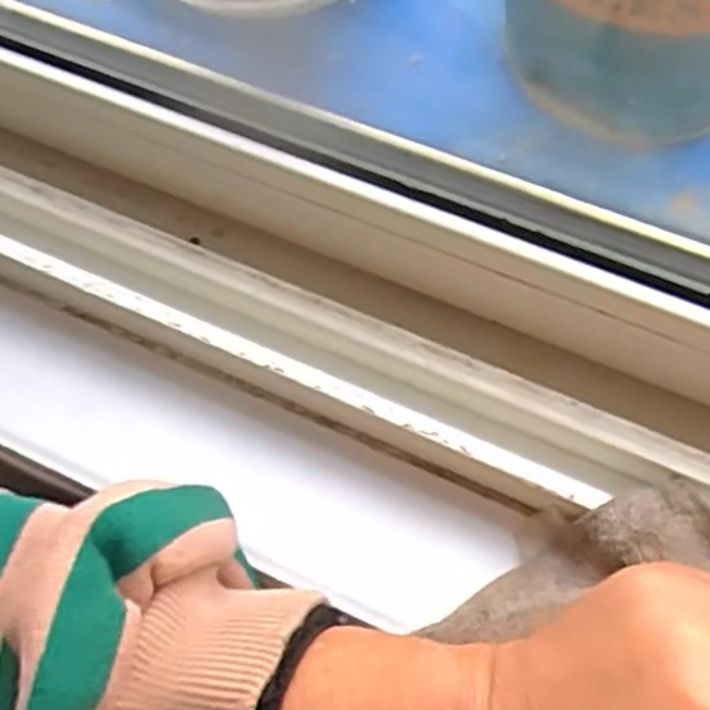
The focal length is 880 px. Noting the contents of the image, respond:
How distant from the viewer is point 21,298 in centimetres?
39.1

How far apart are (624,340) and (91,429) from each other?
20.7 cm

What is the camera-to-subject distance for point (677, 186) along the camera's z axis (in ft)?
1.210

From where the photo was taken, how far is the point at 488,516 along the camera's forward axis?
0.332 m

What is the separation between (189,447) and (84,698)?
0.116 metres

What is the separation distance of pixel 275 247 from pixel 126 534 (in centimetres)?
13.8

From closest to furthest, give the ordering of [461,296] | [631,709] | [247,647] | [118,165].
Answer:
[631,709], [247,647], [461,296], [118,165]

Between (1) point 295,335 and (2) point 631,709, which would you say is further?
(1) point 295,335

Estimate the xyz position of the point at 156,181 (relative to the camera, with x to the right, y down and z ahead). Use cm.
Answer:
(-8.1, -7.4, 37.7)

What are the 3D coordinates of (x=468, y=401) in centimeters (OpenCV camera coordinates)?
(4.4, 1.7, 34.0)

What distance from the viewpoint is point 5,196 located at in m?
0.383

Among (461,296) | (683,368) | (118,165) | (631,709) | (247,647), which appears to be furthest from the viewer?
(118,165)

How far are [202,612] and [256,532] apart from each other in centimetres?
5.6

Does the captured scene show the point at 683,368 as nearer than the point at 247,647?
No

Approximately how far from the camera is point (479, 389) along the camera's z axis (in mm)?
334

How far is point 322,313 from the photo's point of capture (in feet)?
1.140

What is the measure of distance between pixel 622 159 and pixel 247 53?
0.185 m

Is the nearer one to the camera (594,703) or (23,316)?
(594,703)

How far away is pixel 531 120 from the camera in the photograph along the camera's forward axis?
393 mm

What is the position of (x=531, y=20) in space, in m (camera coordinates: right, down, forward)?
(0.080, -0.152, 0.379)

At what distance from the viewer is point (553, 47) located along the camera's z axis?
383 millimetres

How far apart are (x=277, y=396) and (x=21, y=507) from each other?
9.4 cm

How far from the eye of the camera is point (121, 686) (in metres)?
0.273
